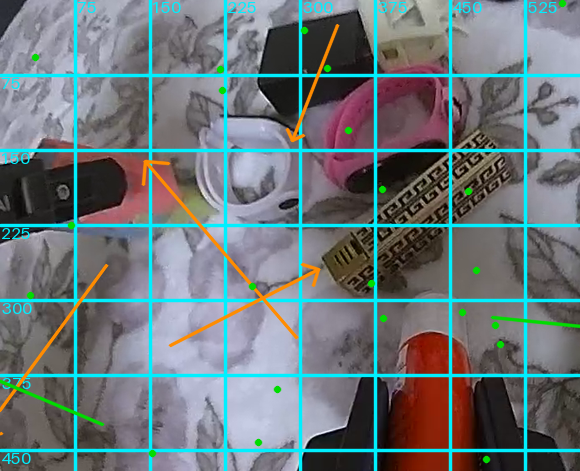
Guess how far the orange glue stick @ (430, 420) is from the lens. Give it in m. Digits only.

0.10

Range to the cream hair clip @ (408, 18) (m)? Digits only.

0.22

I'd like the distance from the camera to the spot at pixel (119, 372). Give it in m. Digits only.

0.27

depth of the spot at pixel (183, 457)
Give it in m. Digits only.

0.22

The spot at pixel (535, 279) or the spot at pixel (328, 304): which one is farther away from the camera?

spot at pixel (328, 304)

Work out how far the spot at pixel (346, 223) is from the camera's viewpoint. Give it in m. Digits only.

0.22

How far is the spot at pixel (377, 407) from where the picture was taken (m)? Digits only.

0.10

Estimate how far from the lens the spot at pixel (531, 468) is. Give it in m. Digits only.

0.08

